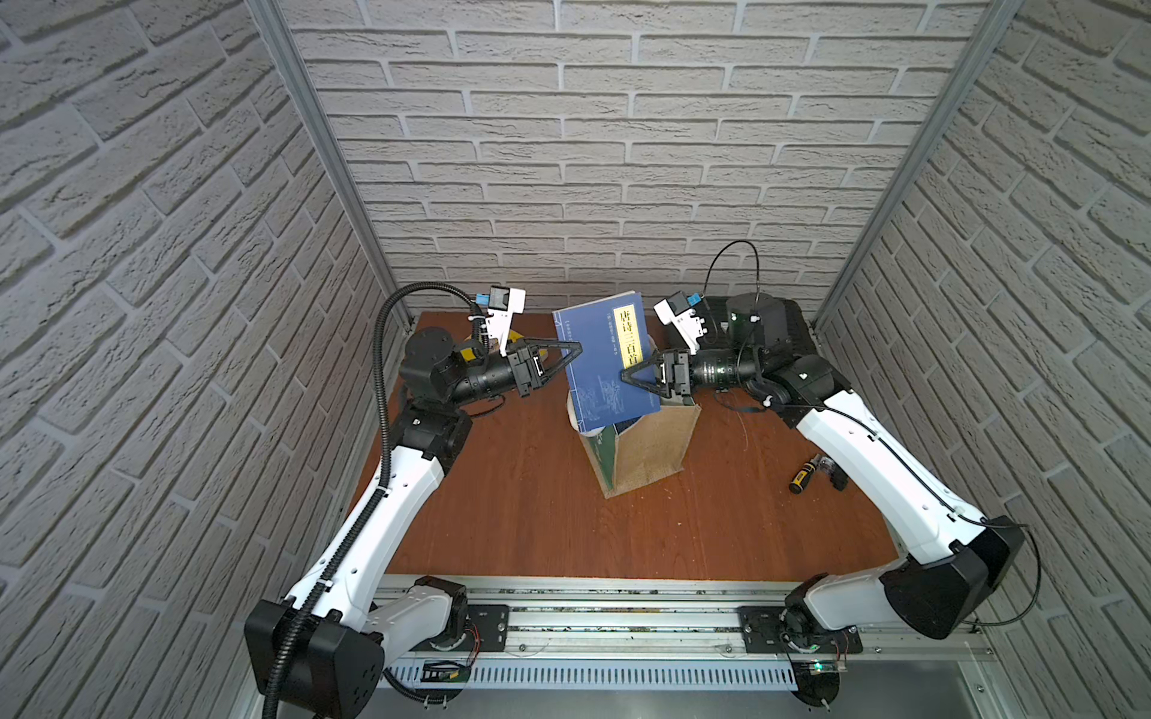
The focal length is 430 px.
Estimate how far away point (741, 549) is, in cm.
84.9
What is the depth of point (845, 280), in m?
1.120
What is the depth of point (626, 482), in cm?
91.7
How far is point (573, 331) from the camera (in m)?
0.608
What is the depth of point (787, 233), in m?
1.058
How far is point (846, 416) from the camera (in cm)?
47.0
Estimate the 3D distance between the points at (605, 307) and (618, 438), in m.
0.236
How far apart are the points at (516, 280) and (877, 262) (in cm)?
89.9
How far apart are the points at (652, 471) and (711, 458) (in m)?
0.148
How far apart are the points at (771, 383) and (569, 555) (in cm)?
53.7
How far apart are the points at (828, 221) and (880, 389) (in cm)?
41.5
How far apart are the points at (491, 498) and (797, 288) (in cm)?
95.0
